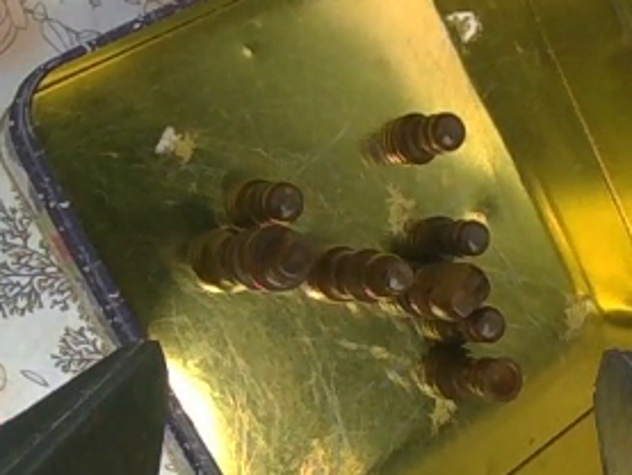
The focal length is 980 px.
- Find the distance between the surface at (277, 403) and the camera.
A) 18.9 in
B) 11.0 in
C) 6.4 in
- B) 11.0 in
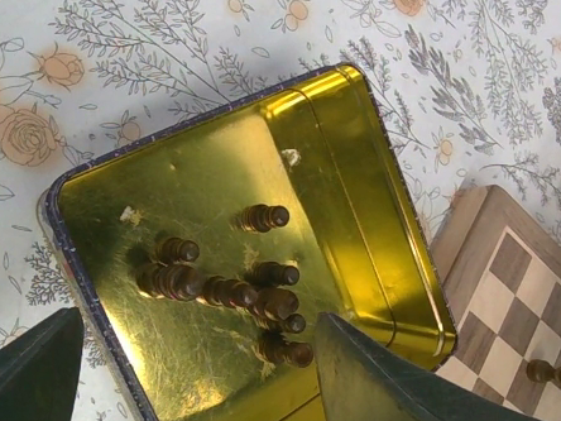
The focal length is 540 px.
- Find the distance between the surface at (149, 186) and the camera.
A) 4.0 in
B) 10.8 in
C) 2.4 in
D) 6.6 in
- B) 10.8 in
